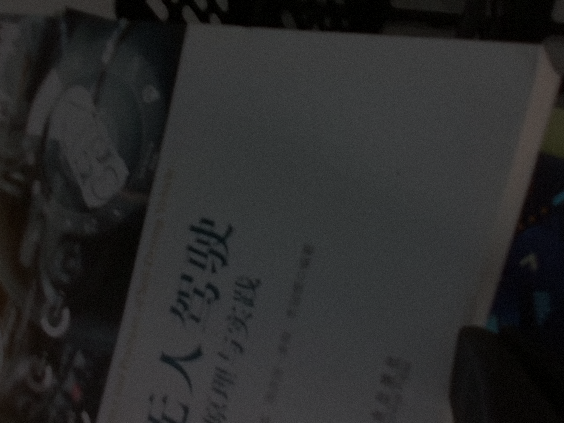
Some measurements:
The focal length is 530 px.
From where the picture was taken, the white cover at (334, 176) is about 13.7 cm away.
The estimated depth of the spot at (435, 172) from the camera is 12.5 cm.
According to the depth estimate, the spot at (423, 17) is 27.0 cm from the camera.
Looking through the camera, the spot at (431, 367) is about 12.2 cm away.
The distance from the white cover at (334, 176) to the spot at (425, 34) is 16.9 cm.
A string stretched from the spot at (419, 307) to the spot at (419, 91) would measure 5.1 cm.
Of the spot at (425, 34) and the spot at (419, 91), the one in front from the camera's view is the spot at (419, 91).
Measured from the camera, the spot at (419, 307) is 12.5 cm away.
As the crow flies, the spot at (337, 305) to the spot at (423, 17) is 19.3 cm.
